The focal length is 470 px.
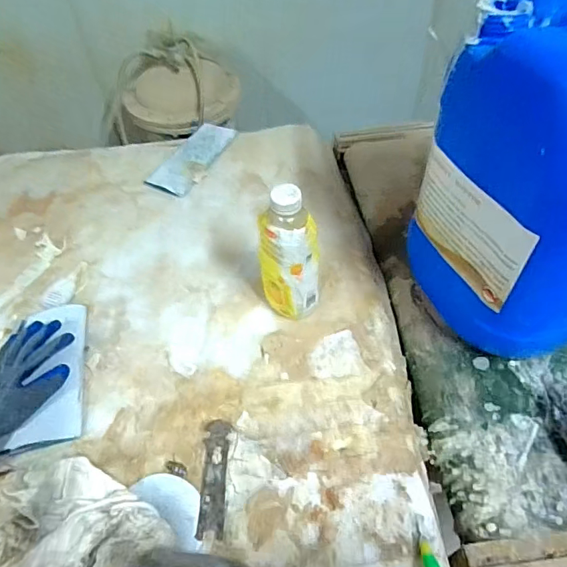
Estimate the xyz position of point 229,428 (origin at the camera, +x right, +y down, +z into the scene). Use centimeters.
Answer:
(-7.3, 19.5, 62.4)

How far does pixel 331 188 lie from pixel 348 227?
12.0 centimetres

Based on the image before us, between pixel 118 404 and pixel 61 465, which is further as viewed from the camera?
pixel 118 404

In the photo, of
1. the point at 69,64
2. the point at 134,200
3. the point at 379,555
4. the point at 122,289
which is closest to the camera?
the point at 379,555

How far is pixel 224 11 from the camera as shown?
132.7 centimetres

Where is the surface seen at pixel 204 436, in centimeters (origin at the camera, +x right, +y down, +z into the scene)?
(-10.6, 20.4, 62.0)

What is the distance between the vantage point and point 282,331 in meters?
0.72

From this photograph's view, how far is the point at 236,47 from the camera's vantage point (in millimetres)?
1396

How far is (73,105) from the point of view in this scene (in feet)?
4.91

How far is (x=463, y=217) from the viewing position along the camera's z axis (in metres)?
0.58

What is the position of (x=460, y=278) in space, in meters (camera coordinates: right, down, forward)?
(0.243, -0.007, 0.639)

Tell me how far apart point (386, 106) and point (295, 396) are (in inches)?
43.40

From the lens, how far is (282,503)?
0.56 m

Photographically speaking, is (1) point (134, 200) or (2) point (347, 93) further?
(2) point (347, 93)

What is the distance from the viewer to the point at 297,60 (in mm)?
1431

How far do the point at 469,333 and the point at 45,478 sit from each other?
0.58m

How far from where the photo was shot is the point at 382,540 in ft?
1.76

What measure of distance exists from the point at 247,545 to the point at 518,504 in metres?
0.33

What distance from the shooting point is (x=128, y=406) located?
657 millimetres

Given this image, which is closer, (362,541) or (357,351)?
(362,541)

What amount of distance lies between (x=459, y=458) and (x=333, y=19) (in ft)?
4.10

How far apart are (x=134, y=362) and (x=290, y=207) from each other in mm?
341

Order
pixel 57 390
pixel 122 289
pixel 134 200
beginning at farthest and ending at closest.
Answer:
pixel 134 200 → pixel 122 289 → pixel 57 390
